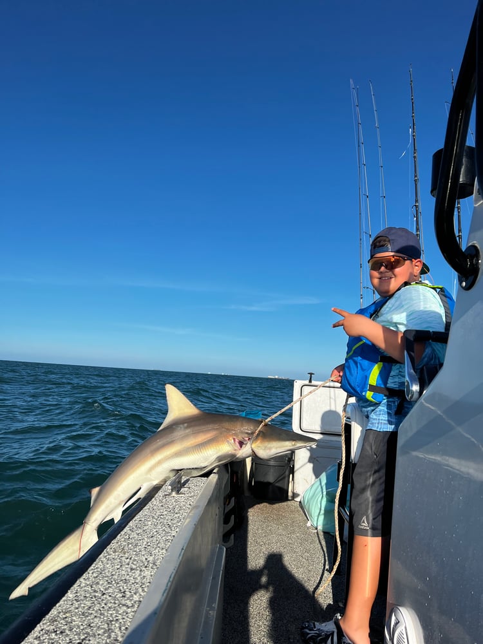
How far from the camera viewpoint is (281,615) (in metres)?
2.41

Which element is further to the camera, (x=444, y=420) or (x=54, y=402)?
(x=54, y=402)

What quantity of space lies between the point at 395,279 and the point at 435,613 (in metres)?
1.57

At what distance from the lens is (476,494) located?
0.79 metres

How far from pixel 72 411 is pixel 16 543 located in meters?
8.73

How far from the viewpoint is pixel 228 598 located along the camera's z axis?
2543 millimetres

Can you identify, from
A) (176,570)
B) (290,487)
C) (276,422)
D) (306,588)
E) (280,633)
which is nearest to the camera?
(176,570)

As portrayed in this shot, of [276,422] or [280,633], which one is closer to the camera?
[280,633]

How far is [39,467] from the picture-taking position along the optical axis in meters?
6.41

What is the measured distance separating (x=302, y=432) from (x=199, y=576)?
3.31 metres

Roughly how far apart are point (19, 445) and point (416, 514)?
841 cm

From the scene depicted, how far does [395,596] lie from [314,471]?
341 centimetres

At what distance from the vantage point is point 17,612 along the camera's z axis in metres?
3.11

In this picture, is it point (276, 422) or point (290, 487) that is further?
point (276, 422)

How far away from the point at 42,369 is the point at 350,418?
59.8 metres

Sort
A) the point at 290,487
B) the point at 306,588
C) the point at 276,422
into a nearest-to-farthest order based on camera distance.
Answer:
the point at 306,588
the point at 290,487
the point at 276,422

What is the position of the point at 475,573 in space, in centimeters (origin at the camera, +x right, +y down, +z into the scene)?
(48, 51, 80)

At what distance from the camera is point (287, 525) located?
12.3ft

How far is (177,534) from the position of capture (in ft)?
5.15

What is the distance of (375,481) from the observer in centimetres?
188

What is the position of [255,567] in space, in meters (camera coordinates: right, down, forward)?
(0.11, 1.86, 2.96)

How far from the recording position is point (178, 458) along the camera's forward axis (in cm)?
254

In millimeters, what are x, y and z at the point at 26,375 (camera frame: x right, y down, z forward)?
(-17082, 4277, 31047)
